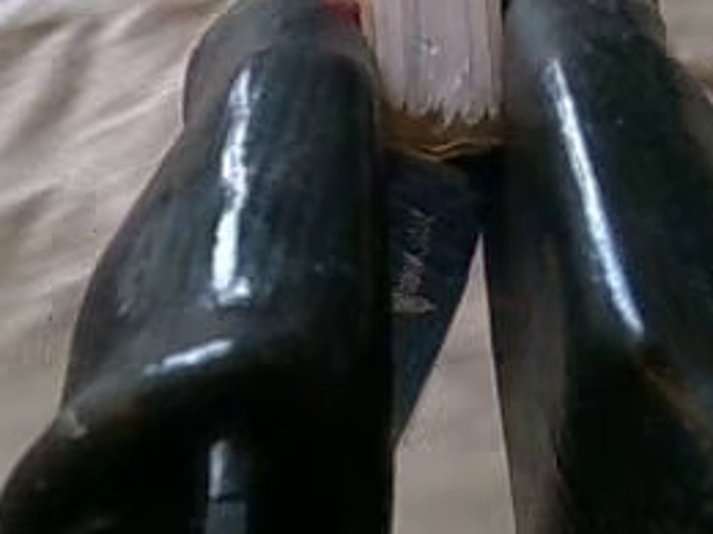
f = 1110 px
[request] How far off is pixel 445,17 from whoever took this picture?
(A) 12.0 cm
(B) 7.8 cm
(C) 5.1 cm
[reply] B
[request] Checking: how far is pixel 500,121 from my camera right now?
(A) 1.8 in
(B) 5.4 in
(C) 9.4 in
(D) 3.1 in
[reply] D
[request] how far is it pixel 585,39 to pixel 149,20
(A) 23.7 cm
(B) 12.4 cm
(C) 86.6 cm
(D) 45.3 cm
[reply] D
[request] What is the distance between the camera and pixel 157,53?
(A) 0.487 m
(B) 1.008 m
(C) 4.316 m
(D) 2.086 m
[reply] A
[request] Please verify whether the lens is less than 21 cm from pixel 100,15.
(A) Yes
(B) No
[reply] B
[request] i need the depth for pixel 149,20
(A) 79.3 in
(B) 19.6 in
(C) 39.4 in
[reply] B
